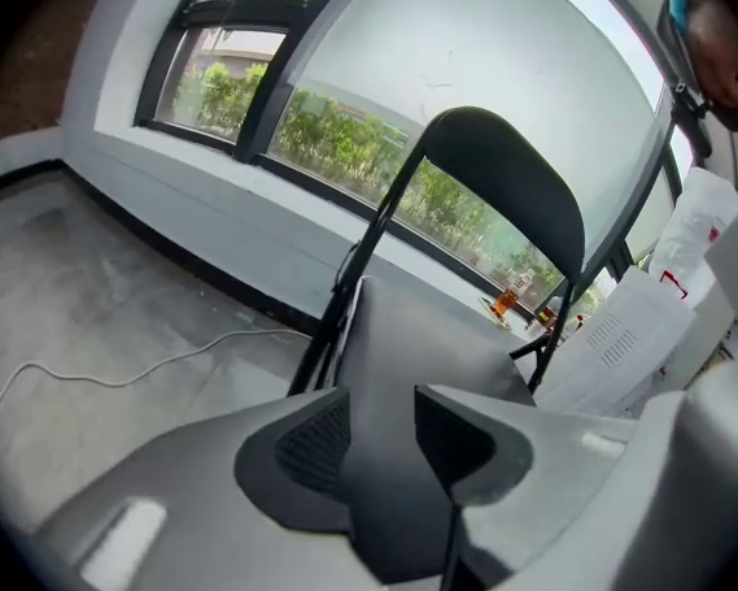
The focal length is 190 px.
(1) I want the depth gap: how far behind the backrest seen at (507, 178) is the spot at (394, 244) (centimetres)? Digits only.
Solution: 36.6
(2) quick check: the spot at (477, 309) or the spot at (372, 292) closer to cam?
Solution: spot at (372, 292)
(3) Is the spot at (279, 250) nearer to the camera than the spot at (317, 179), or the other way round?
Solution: spot at (279, 250)
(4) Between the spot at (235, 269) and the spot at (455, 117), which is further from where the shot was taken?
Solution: spot at (235, 269)
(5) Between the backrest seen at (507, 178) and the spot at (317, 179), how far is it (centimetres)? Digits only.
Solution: 60.3
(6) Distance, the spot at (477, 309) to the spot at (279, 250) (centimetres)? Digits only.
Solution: 60.1
